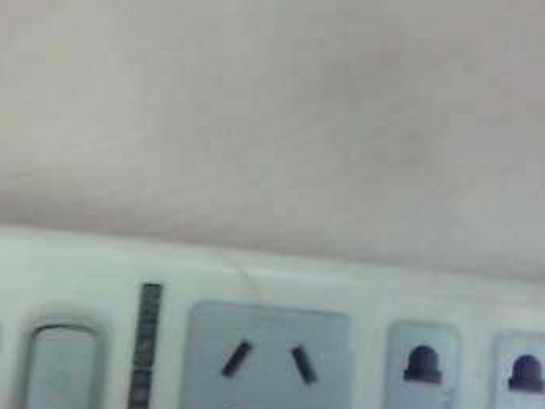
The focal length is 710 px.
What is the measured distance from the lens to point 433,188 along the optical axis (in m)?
0.196

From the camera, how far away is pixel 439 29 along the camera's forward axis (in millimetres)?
201

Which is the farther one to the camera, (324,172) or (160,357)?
(324,172)

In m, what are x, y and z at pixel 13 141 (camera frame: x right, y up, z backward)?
(-0.063, 0.015, -0.169)

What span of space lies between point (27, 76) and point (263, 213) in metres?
0.068

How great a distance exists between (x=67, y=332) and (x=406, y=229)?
96 mm

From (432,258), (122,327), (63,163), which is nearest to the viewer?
(122,327)

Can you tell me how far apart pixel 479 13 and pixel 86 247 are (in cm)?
13.1

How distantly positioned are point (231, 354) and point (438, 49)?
107mm

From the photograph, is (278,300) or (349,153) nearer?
(278,300)

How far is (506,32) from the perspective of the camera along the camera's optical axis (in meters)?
0.206

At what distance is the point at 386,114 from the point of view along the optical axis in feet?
0.638

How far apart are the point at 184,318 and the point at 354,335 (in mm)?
35

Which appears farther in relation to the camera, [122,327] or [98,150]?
[98,150]

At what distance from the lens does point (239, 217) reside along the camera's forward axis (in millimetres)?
181

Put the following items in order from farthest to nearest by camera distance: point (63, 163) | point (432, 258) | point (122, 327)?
1. point (432, 258)
2. point (63, 163)
3. point (122, 327)

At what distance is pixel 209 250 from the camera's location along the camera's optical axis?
0.144 meters

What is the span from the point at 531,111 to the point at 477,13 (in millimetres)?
31

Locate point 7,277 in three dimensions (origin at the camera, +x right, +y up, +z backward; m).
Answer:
(-0.050, -0.014, -0.132)

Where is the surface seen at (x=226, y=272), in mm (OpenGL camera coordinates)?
(-9, -14, -143)

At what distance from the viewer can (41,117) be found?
17.1cm

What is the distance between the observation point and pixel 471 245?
0.644 ft

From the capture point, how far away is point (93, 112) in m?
0.175
